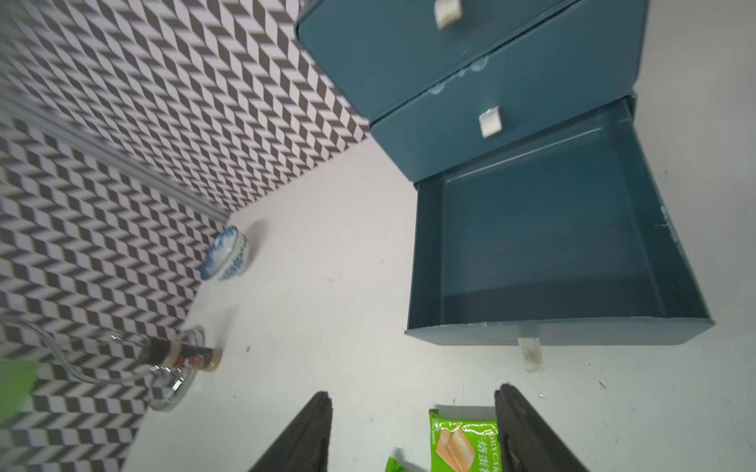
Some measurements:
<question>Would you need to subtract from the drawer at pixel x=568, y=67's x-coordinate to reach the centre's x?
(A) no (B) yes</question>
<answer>B</answer>
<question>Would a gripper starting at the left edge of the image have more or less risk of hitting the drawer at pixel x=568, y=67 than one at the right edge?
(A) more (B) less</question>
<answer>B</answer>
